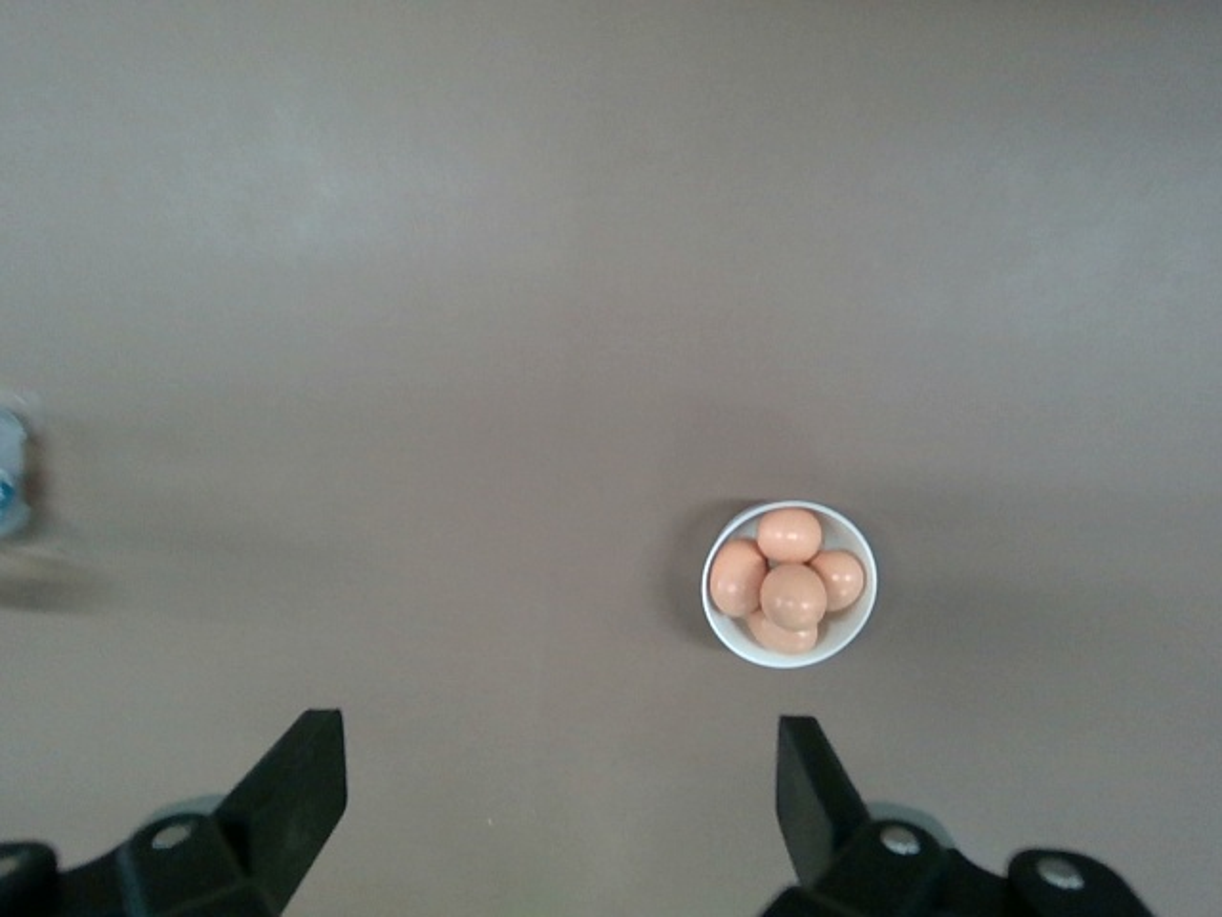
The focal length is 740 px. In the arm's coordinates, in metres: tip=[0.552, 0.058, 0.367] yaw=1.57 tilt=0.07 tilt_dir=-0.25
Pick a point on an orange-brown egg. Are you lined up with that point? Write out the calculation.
Orange-brown egg: pixel (791, 593)
Spot straight below the gripper: (604, 448)
Offset right in the image ≈ 0.121 m
Offset up in the image ≈ -0.085 m
Image right, in the arm's axes = (cos(yaw), sin(yaw)) = (cos(1.57), sin(1.57)) = (0.001, 1.000)
Image up, in the arm's axes = (-sin(yaw), cos(yaw)) = (-1.000, 0.001)
Move = offset right × image right + offset up × image up = 0.121 × (0.001, 1.000) + (-0.085) × (-1.000, 0.001) = (0.085, 0.121) m
New position = tip + move = (0.552, 0.058) + (0.085, 0.121) = (0.637, 0.179) m
Length of the move = √(0.085² + 0.121²) = 0.148 m
Lined up (within 0.02 m)? 0.148 ≥ 0.02, so no
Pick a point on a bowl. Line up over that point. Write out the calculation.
Bowl: pixel (842, 535)
Spot straight below the gripper: (604, 448)
Offset right in the image ≈ 0.165 m
Offset up in the image ≈ -0.059 m
Image right, in the arm's axes = (cos(yaw), sin(yaw)) = (cos(1.57), sin(1.57)) = (0.001, 1.000)
Image up, in the arm's axes = (-sin(yaw), cos(yaw)) = (-1.000, 0.001)
Move = offset right × image right + offset up × image up = 0.165 × (0.001, 1.000) + (-0.059) × (-1.000, 0.001) = (0.059, 0.165) m
New position = tip + move = (0.552, 0.058) + (0.059, 0.165) = (0.611, 0.223) m
Length of the move = √(0.059² + 0.165²) = 0.175 m
Lined up to begin with (within 0.02 m)? 0.175 ≥ 0.02, so no
